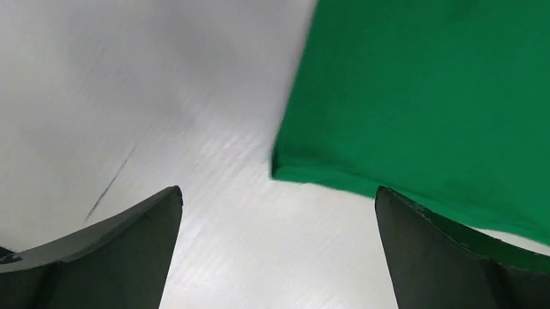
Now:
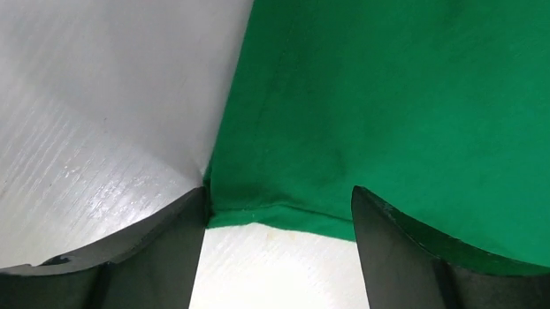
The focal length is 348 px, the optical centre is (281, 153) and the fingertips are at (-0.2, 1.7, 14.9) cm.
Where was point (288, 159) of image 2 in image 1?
[341, 128]
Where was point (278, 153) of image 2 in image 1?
[333, 122]
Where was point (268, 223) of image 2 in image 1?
[323, 183]
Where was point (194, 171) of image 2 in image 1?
[268, 136]
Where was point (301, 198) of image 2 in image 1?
[351, 162]
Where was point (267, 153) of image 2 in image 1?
[324, 121]
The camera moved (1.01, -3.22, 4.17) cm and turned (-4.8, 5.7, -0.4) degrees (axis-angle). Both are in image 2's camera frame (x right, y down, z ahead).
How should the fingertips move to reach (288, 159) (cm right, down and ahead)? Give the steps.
Match in image 1: (341, 128)
Lens distortion: small
Corrected for the turn = (341, 128) rotated by (4.8, -5.7, 0.4) degrees = (306, 99)
Shift in y = 99 - 159 = -60 px
Pixels from centre = 99 - 153 = -54 px
Depth = (focal length * move down - pixels from centre * move ahead) / shift = (348 * (-3.22) - (-54) * 4.17) / (-60) = (-1120.56 - (-225.18)) / (-60) = -895.38 / (-60) = 14.9 cm
Right of the camera = (x - centre x) * depth / focal length = (288 - 281) * 14.9 / 348 = 0.3 cm
Down from the camera = (y - centre y) * depth / focal length = (159 - 153) * 14.9 / 348 = 0.3 cm
Offset = (right, down, depth) - fingertips = (0.3, 0.3, 14.9) - (-0.2, 1.7, 14.9) = (0.5, -1.4, 0.0) cm
Is that point where the fingertips would close? maybe
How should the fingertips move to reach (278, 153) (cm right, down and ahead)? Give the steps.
Match in image 1: (333, 122)
Lens distortion: small
Corrected for the turn = (333, 122) rotated by (4.8, -5.7, 0.4) degrees = (299, 93)
Shift in y = 93 - 153 = -60 px
Pixels from centre = 93 - 153 = -60 px
Depth = (focal length * move down - pixels from centre * move ahead) / shift = (348 * (-3.22) - (-60) * 4.17) / (-60) = (-1120.56 - (-250.2)) / (-60) = -870.36 / (-60) = 14.5 cm
Right of the camera = (x - centre x) * depth / focal length = (278 - 281) * 14.5 / 348 = -0.1 cm
Down from the camera = (y - centre y) * depth / focal length = (153 - 153) * 14.5 / 348 = 0.0 cm
Offset = (right, down, depth) - fingertips = (-0.1, 0.0, 14.5) - (-0.2, 1.7, 14.9) = (0.1, -1.7, -0.4) cm
Is that point where the fingertips would close? maybe
